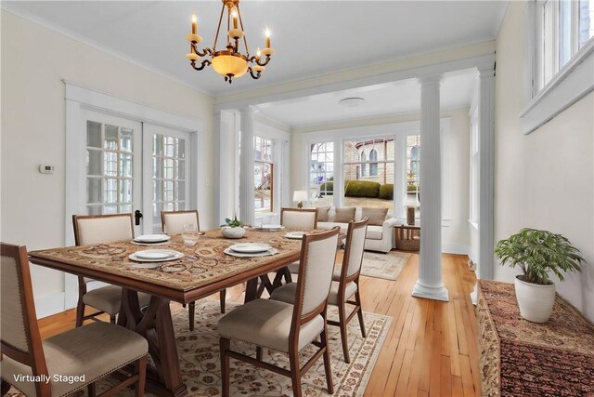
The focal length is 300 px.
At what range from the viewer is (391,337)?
2.38 meters

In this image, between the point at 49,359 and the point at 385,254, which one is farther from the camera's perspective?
the point at 385,254

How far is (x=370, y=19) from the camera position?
275 centimetres

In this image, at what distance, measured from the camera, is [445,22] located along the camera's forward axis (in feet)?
9.15

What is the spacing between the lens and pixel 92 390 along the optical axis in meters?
1.44

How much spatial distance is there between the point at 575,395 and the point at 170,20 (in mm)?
3544

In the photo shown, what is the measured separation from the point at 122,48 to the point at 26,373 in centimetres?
332

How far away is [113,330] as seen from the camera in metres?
1.42

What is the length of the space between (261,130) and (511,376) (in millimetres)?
5859

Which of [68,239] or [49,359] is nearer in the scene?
[49,359]

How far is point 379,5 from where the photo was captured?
2.53 m

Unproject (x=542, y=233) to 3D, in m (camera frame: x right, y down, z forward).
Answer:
(1.00, 0.14, 1.21)

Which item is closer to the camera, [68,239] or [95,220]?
[95,220]

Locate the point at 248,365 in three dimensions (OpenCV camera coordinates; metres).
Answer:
(-0.33, 1.13, 2.00)

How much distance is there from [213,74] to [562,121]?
375 centimetres

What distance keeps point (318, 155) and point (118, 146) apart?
176 inches

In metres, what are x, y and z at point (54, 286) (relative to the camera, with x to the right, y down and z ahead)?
(-2.36, 0.86, 2.88)

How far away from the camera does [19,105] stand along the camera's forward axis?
8.63ft

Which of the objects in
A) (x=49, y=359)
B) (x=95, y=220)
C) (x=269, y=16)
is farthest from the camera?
(x=269, y=16)

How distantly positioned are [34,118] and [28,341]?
2532mm

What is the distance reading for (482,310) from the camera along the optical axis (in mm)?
1305

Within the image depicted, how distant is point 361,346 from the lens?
2.22 meters

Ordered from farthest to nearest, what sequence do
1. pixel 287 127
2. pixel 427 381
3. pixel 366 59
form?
1. pixel 287 127
2. pixel 366 59
3. pixel 427 381
